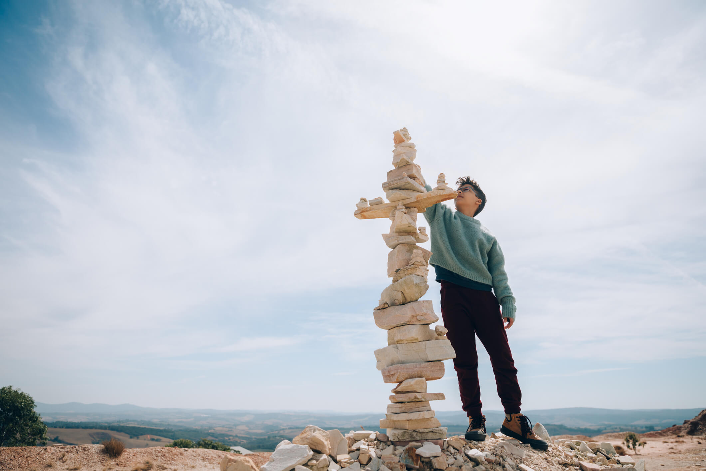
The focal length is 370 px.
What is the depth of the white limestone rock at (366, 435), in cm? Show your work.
Edge pixels: (353, 433), (376, 431)
Physical size ~ 35.2 cm
Apparent size = sqrt((376 - 353)**2 + (433 - 431)**2) = 23 px
Depth = focal length * physical size / apparent size = 370 * 35.2 / 23 = 566.3 cm
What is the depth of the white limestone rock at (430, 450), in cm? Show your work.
Edge pixels: (415, 449), (441, 449)
Physical size ~ 32.8 cm
Apparent size = 441 - 415 = 26 px
Depth = focal length * physical size / apparent size = 370 * 32.8 / 26 = 466.8 cm
